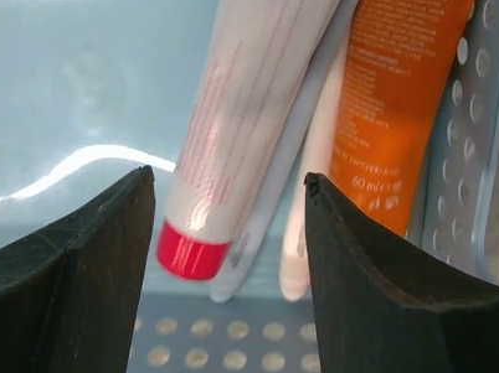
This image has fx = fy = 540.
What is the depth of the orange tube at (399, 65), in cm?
18.4
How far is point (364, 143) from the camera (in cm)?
18.3
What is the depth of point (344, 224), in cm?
10.0
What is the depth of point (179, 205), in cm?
19.3
